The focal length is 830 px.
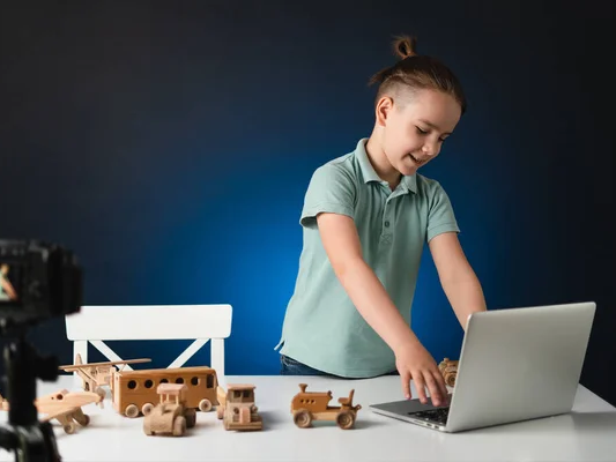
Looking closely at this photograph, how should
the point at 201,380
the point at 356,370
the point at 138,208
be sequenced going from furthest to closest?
the point at 138,208 → the point at 356,370 → the point at 201,380

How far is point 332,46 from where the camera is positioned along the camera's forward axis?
2453mm

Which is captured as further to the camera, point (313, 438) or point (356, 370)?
point (356, 370)

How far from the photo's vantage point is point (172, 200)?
243cm

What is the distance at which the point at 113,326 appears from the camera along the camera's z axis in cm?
178

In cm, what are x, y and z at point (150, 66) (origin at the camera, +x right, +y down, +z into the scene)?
(-46, -48, 243)

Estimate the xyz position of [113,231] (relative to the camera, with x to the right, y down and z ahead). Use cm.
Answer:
(-57, 0, 242)

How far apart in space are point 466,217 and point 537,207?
0.22 m

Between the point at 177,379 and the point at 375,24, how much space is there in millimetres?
1476

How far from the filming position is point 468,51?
8.06ft

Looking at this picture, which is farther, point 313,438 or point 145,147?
point 145,147

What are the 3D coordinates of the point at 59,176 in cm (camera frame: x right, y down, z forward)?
(-73, -16, 242)

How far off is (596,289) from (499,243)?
0.32m

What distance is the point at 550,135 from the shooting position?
8.10ft

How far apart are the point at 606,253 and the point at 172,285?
129cm

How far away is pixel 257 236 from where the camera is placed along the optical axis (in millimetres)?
2447

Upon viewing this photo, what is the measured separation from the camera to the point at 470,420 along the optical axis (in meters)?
1.19

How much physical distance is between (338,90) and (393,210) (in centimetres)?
85

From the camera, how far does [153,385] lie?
1298 millimetres

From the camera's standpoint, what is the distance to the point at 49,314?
0.77m

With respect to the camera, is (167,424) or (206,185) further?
(206,185)

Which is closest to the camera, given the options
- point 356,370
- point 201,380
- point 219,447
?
point 219,447

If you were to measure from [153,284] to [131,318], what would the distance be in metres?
0.64
